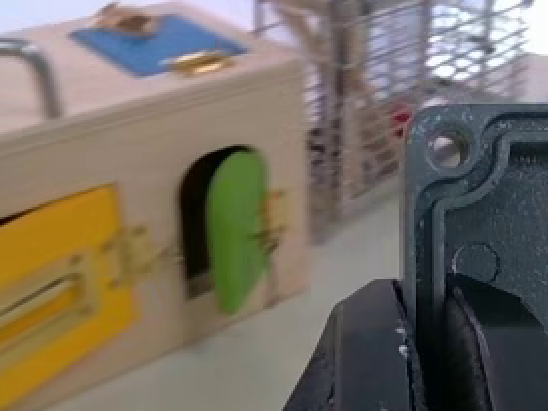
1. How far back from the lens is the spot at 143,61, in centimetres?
That's 35.9 cm.
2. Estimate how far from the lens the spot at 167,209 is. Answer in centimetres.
34.1 cm, roughly.
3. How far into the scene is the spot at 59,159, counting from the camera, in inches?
Close to 11.8 in.
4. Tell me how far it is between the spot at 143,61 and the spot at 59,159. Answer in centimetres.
Roughly 7.8 cm.
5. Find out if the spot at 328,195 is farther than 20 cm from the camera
yes
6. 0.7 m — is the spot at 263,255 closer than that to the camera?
yes
